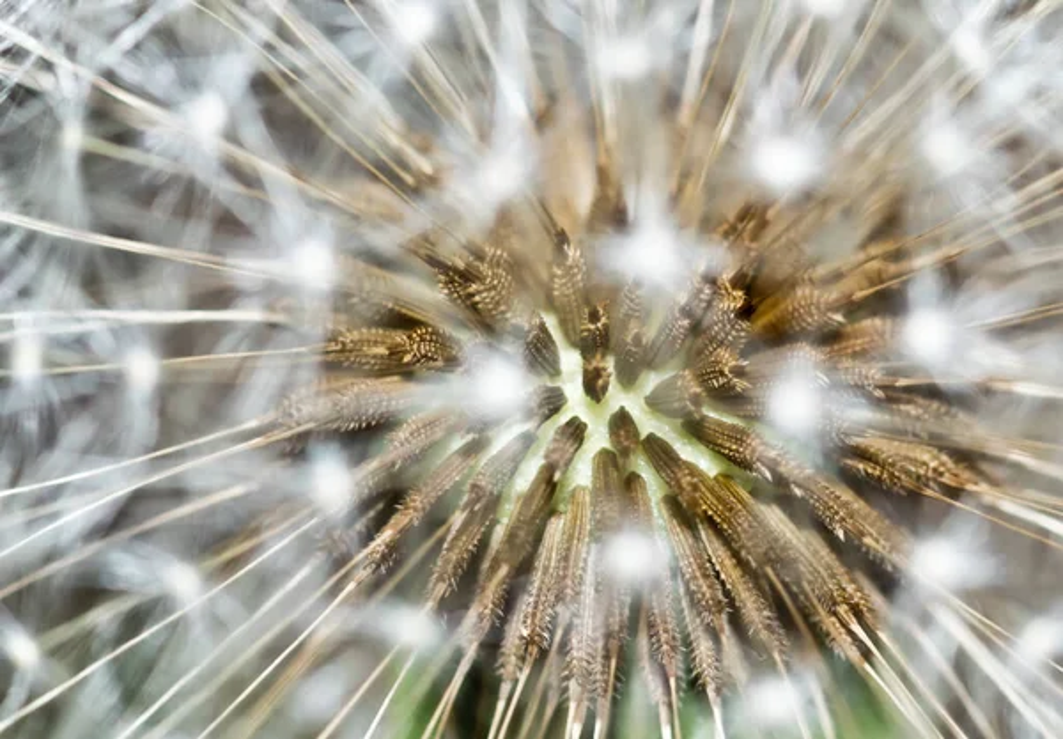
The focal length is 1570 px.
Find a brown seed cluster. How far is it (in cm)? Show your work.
Position in the image: (647, 481)
Edge pixels: (286, 417), (987, 486)
Span in the image = √((987 − 286)² + (486 − 417)²) = 704 px
True span ≈ 1.3 cm
Depth = focal length × true span ÷ span in the image = 1570 × 1.3 ÷ 704 = 2.9 cm
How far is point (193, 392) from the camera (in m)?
0.03
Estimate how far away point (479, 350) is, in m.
0.03
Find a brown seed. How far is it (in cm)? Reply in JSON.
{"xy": [567, 286], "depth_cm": 2.9}
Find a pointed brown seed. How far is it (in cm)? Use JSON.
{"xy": [475, 514], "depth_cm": 2.8}
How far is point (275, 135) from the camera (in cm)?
3.2
